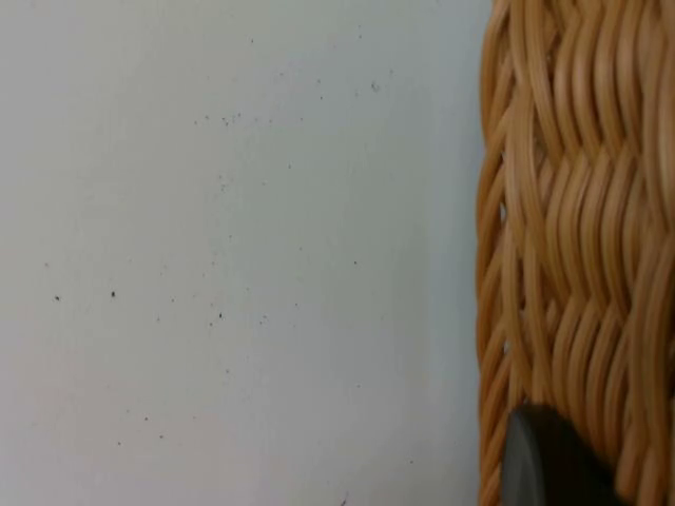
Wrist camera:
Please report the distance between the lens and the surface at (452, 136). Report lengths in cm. Approximately 24.6cm.
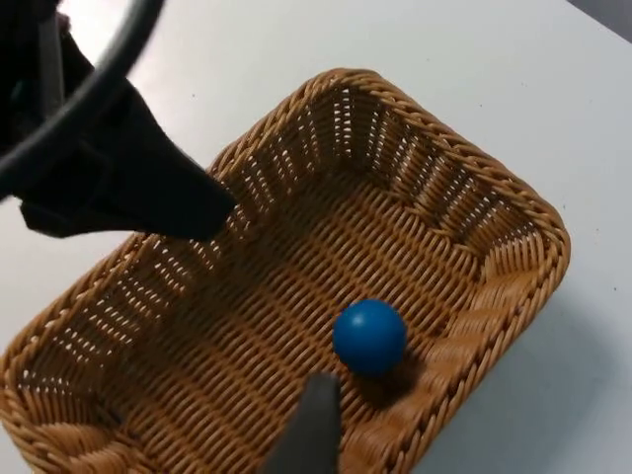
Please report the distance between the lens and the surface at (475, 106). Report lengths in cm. Approximately 46.3cm.
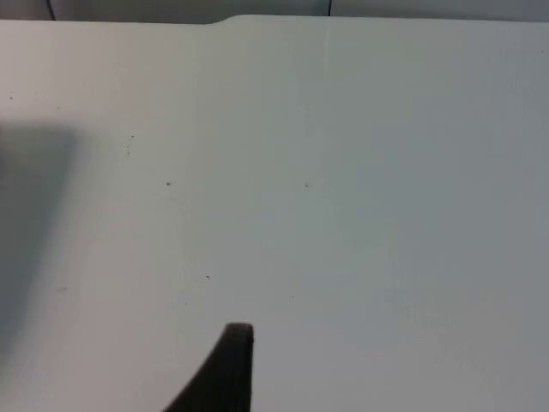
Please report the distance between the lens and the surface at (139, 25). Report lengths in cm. Approximately 71.5cm.
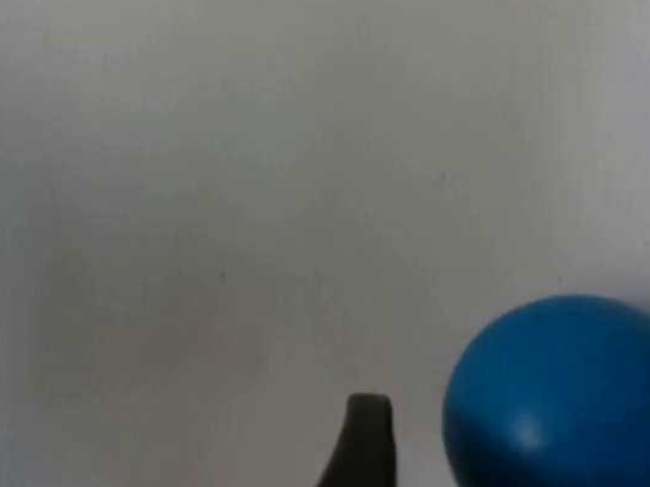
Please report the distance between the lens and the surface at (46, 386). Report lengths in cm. Approximately 14.6cm.
